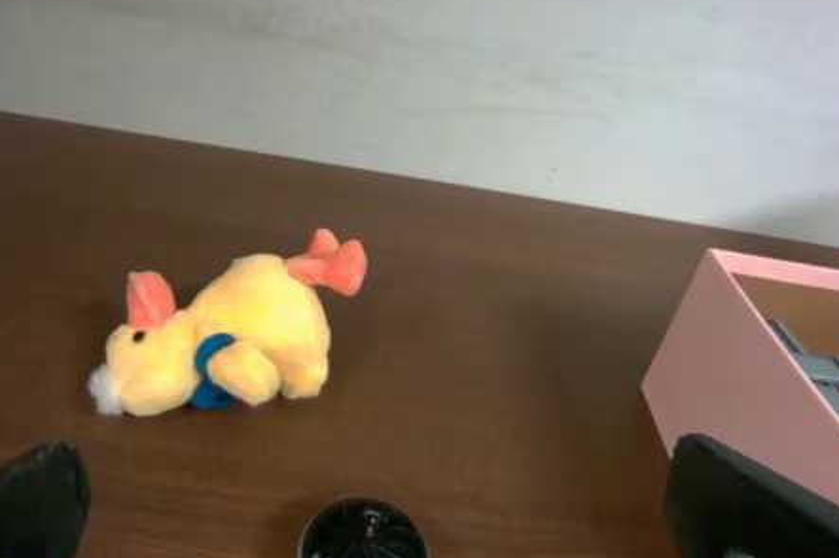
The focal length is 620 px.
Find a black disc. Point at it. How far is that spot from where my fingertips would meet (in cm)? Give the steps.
Where the fingertips would meet: at (377, 470), depth: about 9.5 cm
Black disc: at (364, 553), depth: about 23.1 cm
Forward = object depth - fingertip depth = 23.1 - 9.5 = 13.6 cm
Right of the fingertips: about -0.6 cm
Down from the fingertips: about 8.0 cm
Total distance = sqrt(forward^2 + right^2 + down^2) = sqrt(13.6^2 + (-0.6)^2 + 8.0^2) = 15.8 cm
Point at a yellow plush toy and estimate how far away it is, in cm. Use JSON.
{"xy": [213, 354], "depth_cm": 29.2}
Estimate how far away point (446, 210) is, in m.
0.573
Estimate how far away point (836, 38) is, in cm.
53.9
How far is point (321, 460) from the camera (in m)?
0.302
